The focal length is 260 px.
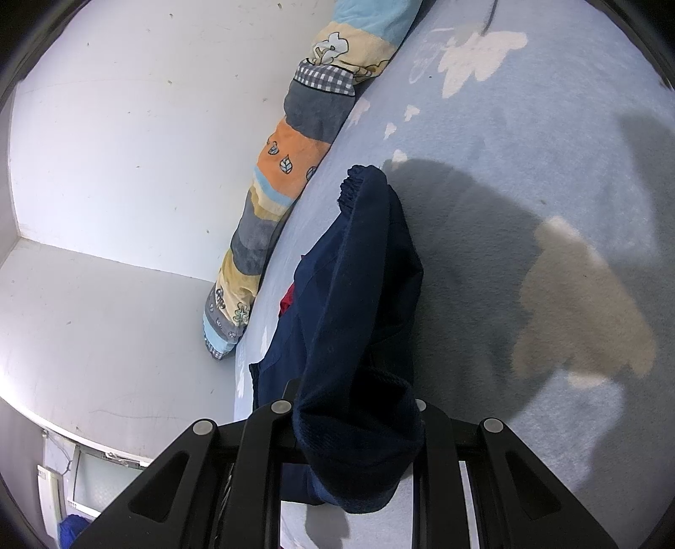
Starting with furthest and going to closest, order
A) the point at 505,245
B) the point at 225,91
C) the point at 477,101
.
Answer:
the point at 225,91
the point at 477,101
the point at 505,245

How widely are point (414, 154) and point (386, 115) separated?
0.448 feet

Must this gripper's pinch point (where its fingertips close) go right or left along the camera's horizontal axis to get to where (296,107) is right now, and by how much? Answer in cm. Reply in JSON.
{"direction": "left", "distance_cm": 9.8}

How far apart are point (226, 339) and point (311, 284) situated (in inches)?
30.21

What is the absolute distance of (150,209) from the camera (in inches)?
35.68

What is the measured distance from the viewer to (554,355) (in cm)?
9.5

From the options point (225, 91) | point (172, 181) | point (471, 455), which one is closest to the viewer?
point (471, 455)

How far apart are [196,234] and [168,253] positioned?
198 millimetres

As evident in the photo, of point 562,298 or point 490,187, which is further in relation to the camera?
point 490,187

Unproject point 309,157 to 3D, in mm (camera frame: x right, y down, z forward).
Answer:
(-71, -278, 510)

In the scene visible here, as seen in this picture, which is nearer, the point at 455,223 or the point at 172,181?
the point at 455,223

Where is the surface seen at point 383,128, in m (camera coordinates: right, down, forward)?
(0.058, -0.223, 0.315)

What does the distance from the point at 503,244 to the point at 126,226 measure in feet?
4.57

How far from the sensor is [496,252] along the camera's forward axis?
142 millimetres

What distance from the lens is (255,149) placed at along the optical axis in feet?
2.92

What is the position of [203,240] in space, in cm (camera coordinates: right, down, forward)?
(-67.0, -21.9, 111.5)

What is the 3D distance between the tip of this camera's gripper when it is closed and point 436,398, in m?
0.08

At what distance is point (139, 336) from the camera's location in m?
0.90

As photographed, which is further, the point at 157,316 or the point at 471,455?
the point at 157,316

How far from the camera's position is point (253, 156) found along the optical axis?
90.6 centimetres

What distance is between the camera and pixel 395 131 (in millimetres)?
286

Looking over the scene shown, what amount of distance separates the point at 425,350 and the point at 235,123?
1.02 metres

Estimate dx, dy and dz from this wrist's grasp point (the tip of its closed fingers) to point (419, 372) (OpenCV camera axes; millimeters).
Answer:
(54, 25, 46)

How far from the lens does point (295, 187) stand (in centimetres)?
56.7

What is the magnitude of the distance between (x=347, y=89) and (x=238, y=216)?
2.746ft

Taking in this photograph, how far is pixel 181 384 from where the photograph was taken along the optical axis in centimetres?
90.3

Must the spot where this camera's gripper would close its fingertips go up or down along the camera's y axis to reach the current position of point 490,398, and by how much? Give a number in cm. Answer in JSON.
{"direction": "down", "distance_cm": 2.7}
